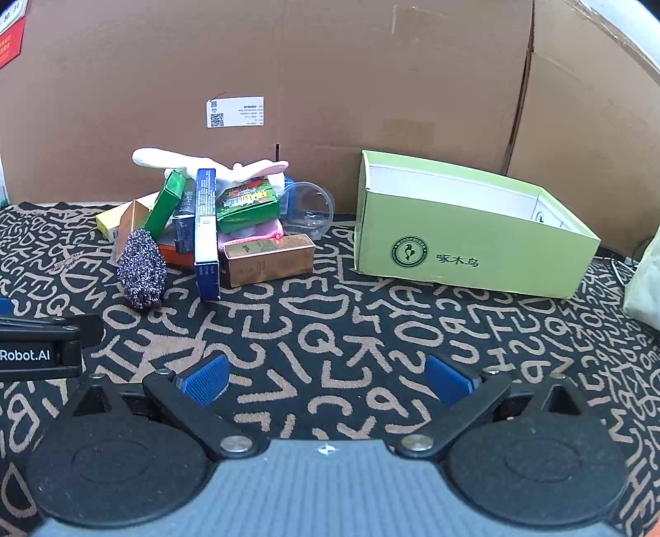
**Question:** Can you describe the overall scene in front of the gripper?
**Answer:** A pile of small boxes and assorted items sits on a black cloth covered in beige letters, with a light green open box to its right. Brown cardboard stands behind them, and the gripper's black jaws with blue pads are in the foreground.

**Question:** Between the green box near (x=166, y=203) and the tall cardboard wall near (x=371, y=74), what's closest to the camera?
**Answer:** the green box

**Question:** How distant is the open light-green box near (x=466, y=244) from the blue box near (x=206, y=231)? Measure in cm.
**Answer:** 23.1 cm

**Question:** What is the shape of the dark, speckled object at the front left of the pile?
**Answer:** Roughly oval

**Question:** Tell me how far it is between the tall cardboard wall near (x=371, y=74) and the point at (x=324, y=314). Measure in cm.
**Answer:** 30.6 cm

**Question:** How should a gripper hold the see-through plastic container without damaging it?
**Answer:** Gently, without squeezing hard

